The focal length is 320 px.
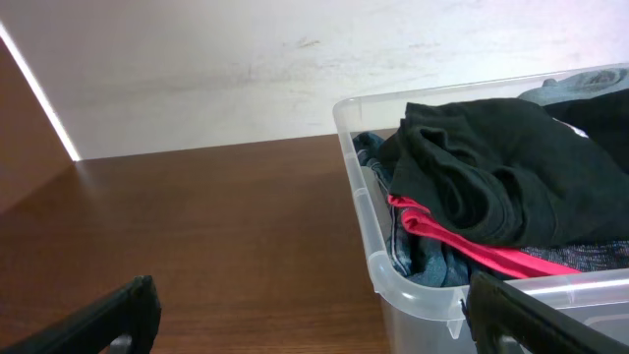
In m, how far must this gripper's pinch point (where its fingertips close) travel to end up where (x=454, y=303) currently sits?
0.09

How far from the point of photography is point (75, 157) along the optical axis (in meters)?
0.69

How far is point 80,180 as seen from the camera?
1.947 feet

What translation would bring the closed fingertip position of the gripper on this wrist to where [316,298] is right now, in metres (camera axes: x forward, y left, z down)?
(0.202, -0.002, 0.079)

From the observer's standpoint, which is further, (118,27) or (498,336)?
(118,27)

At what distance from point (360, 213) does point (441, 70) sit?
474 mm

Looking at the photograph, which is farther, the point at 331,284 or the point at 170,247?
the point at 170,247

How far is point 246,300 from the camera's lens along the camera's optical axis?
0.30 metres

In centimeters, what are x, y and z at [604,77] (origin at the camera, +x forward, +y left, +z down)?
(31.3, -28.7, -10.0)

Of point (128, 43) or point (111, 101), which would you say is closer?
point (128, 43)

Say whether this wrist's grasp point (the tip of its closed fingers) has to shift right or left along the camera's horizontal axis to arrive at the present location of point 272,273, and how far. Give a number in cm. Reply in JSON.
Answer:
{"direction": "left", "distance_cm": 4.4}

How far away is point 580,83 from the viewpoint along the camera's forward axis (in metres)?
0.32

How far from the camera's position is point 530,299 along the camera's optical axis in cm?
7.5

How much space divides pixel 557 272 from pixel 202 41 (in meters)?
0.59

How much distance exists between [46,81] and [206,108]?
0.31 metres

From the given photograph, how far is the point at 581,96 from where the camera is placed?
0.998 feet

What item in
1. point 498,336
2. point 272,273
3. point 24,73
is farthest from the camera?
point 24,73

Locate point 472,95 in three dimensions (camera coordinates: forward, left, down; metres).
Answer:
(0.351, -0.173, -0.091)

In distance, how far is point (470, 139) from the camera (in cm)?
24.1

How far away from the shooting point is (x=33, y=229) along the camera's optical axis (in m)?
0.46

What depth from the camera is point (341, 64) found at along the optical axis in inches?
22.36

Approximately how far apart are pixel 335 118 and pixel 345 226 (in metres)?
0.13

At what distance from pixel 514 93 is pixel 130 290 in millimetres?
392

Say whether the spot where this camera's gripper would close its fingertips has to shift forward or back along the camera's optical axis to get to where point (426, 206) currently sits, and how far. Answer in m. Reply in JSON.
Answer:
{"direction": "forward", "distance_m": 0.094}

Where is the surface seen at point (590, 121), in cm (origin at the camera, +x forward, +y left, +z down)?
(25.4, -22.1, -4.6)

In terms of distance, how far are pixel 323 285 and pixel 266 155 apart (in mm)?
323

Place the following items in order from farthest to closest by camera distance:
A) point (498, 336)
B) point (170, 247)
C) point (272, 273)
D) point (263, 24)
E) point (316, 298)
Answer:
point (263, 24)
point (170, 247)
point (272, 273)
point (316, 298)
point (498, 336)
